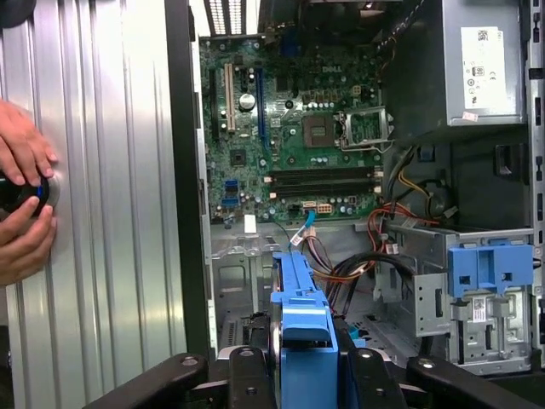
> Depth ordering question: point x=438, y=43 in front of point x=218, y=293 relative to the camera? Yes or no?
yes
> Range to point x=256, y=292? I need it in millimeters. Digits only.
444
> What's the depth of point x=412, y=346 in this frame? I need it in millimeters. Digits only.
393
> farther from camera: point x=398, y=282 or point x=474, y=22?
point x=398, y=282
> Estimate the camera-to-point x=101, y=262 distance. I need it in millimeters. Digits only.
455
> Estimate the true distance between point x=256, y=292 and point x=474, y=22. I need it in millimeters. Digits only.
382
